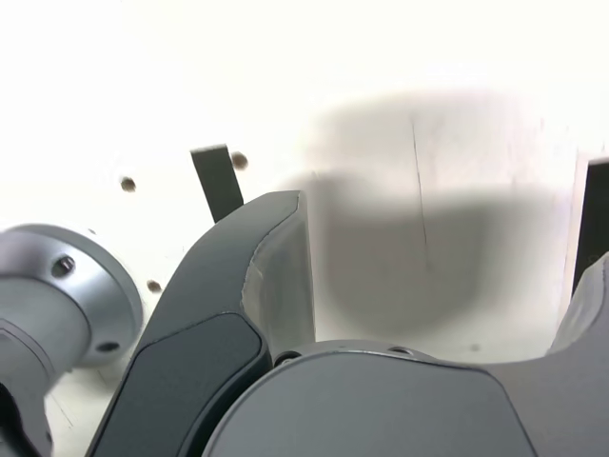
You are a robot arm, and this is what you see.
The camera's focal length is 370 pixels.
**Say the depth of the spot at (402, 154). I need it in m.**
0.182 meters

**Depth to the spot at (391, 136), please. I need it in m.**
0.179 meters

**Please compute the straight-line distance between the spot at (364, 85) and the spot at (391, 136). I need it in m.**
0.027 meters

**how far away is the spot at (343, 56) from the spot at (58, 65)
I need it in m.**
0.136 meters

